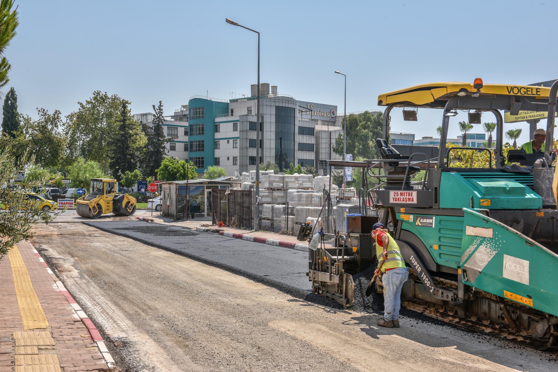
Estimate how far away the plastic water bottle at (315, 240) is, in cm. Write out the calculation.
Edges: (319, 231), (311, 249)
Real span ≈ 37.5 cm
Apparent span = √((319 - 311)² + (249 - 231)²) = 20 px
Focal length ≈ 460 px
Depth = focal length · real span / apparent span = 460 · 37.5 / 20 = 862.5 cm
